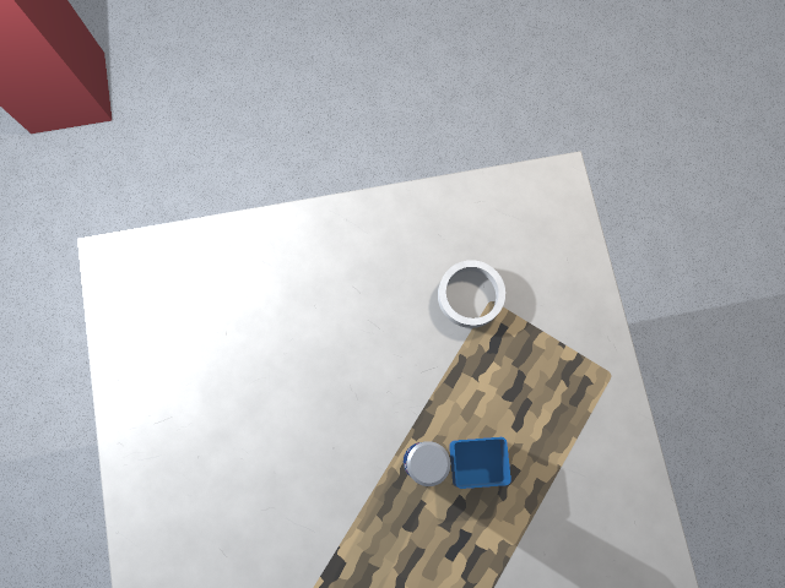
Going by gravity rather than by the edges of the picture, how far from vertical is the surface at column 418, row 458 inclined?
About 89°.
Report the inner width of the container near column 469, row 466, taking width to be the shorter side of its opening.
About 6 centimeters.
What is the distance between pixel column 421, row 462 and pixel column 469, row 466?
About 15 centimeters.
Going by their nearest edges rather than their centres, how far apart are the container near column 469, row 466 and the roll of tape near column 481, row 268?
About 16 centimeters.
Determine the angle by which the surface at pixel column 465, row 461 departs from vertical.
About 90°.
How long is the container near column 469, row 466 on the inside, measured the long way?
About 7 centimeters.
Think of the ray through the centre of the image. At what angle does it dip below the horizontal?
About 77°.
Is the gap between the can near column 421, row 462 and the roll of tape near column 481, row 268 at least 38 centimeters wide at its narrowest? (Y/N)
N.
